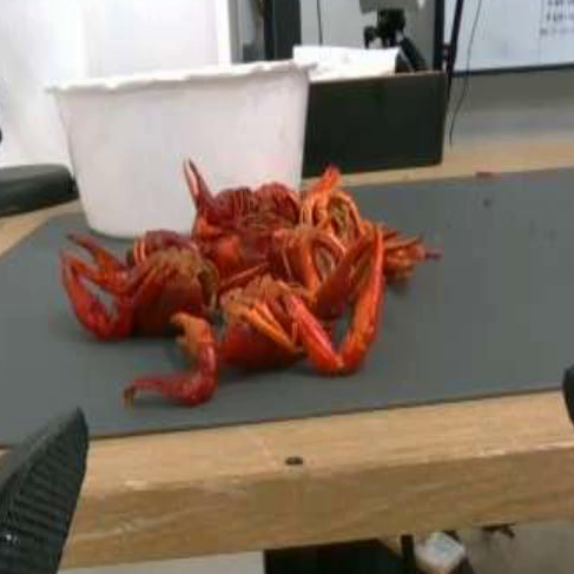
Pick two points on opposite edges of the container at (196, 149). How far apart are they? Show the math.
Real size ≈ 18.3 cm
Edges: (72, 161), (303, 139)
Apparent size = √((303 − 72)² + (161 − 139)²) = 232 px
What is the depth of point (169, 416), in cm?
20.9
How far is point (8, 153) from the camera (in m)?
0.80
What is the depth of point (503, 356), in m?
0.23
